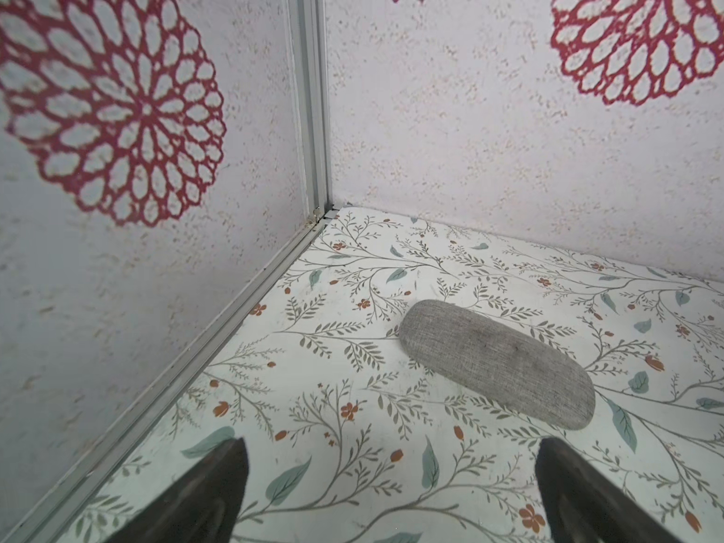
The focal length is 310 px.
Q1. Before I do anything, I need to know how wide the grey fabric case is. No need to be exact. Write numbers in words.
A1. Fifty-seven millimetres

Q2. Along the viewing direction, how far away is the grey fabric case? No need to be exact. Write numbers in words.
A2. Two hundred forty-five millimetres

